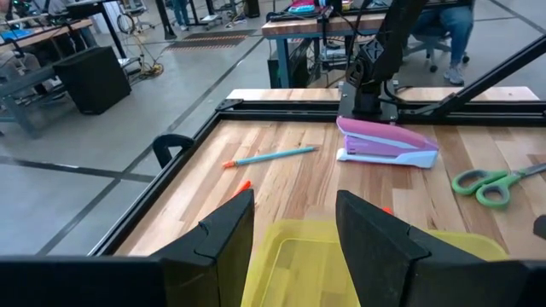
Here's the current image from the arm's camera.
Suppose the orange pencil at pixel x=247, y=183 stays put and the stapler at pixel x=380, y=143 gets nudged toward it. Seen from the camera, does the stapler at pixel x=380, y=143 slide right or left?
left
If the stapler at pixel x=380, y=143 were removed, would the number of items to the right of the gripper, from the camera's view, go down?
yes
